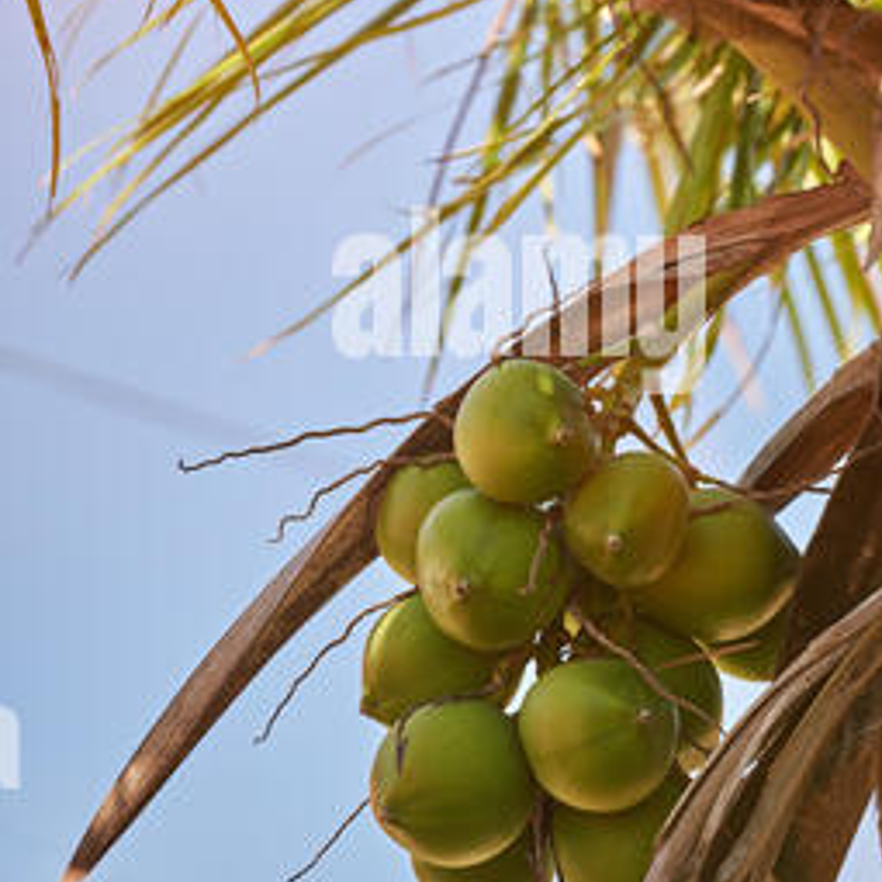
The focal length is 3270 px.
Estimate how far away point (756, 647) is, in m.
4.307
